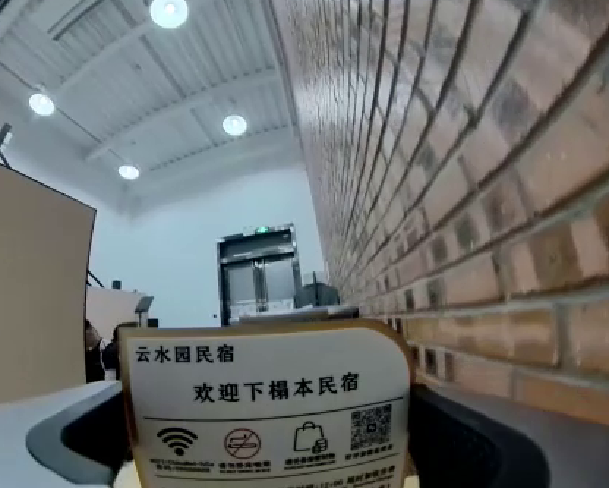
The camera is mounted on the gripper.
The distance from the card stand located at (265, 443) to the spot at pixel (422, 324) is 0.4 meters.
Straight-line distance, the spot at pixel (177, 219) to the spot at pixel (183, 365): 6.0 meters.
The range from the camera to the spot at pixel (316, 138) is 1.7 meters.
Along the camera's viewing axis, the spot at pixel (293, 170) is 5.2 meters out.
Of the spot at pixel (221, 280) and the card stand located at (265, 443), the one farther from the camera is the spot at pixel (221, 280).
